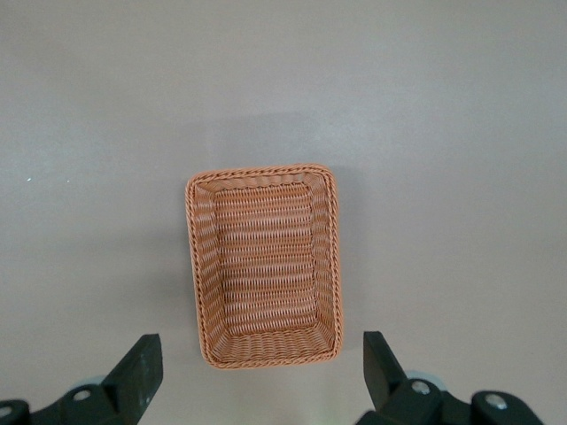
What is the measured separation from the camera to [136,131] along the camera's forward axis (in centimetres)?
59.4

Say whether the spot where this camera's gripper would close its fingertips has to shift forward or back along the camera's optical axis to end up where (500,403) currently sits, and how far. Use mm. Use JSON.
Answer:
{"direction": "back", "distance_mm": 71}

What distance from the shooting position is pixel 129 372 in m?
0.12

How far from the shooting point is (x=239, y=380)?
643mm

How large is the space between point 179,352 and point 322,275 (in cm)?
30.6

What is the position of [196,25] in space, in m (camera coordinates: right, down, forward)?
(-0.151, -0.319, 0.575)

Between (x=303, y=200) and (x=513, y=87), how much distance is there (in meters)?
0.42

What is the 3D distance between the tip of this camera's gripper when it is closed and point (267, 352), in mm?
483

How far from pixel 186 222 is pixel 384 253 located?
1.186ft

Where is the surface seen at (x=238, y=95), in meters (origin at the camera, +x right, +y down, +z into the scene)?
(-0.081, -0.205, 0.590)

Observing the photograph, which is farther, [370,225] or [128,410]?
[370,225]

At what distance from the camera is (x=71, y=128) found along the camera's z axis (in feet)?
1.94

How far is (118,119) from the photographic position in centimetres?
59.1

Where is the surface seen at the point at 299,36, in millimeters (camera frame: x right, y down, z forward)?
(24, -302, 580)

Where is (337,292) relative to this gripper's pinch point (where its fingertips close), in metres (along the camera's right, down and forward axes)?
(0.098, 0.074, 0.417)

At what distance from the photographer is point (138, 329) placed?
24.89 inches

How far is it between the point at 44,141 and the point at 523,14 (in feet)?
2.80

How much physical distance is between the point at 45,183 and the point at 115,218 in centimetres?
13.6

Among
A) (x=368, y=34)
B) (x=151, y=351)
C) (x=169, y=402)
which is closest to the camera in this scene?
(x=151, y=351)

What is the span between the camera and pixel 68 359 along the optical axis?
0.64 m

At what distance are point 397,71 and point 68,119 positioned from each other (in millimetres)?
576

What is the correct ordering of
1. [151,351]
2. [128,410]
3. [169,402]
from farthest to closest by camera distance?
1. [169,402]
2. [151,351]
3. [128,410]

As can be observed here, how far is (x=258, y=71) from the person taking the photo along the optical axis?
1.921ft

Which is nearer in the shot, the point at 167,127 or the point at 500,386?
the point at 167,127

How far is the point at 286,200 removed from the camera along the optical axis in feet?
2.00

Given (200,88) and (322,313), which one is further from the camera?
(322,313)

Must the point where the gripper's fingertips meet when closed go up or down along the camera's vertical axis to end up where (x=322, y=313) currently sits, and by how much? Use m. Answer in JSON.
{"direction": "down", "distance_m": 0.123}
